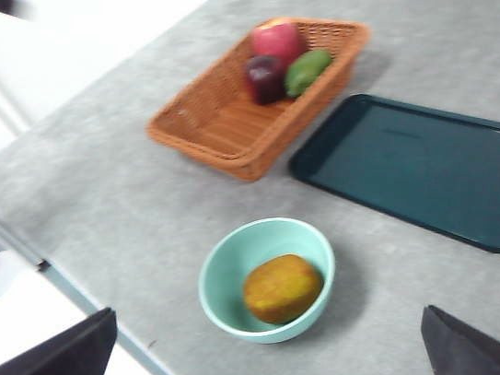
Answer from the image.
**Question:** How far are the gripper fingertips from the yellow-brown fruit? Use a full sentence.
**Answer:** The separation between the fingertips and the yellow-brown fruit measures 239 mm.

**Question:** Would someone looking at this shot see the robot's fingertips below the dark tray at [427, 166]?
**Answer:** Yes.

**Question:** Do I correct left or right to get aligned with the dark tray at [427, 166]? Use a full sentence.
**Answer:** Compared with the jaws, the dark tray is off to the right.

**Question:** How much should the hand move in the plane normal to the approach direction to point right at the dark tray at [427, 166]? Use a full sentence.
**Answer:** To center the dark tray at [427, 166] on the tool axis, the gripper moves 174 mm to the right and 38 mm down.

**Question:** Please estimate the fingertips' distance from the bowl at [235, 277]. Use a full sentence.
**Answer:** The bowl sits 284 mm from the gripper's fingertips.

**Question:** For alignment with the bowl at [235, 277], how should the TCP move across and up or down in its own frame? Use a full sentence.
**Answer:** In the tool frame, pointing the fingers straight at the bowl at [235, 277] calls for a shift of 33 mm to the left and 126 mm down.

